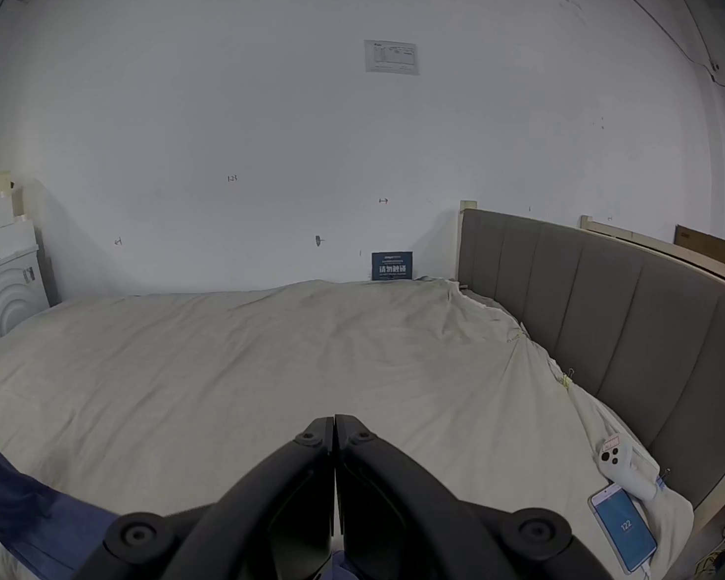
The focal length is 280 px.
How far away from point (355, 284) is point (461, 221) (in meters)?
0.501

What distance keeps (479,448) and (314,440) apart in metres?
0.390

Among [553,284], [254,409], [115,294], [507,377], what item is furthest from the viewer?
[115,294]

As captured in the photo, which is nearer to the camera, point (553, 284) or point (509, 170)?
point (553, 284)

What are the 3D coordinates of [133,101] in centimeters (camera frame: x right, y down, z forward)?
(-100.5, -87.1, 78.5)

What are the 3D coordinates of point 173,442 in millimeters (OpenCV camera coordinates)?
(-311, 255, 350)

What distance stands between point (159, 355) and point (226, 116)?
933 mm

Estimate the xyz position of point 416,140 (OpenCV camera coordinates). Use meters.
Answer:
(0.229, -0.612, 1.045)

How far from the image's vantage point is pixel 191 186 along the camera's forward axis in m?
0.977

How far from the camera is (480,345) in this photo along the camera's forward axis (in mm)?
628

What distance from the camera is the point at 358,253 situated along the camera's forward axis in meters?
1.170

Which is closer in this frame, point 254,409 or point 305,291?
point 254,409

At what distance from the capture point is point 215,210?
1.028 m

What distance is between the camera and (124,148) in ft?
2.798

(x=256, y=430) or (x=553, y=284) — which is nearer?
(x=256, y=430)

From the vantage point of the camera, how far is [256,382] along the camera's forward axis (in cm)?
51.9

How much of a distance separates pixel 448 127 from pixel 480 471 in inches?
47.25

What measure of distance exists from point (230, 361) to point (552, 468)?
0.664 meters

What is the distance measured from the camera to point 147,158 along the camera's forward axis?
0.897 m

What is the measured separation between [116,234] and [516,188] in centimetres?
191.2

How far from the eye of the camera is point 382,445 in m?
0.081

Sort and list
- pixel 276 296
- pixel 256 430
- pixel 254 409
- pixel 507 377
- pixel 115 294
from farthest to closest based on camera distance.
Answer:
pixel 115 294
pixel 276 296
pixel 507 377
pixel 254 409
pixel 256 430

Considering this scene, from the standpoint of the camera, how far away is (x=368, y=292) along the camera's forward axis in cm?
100.6
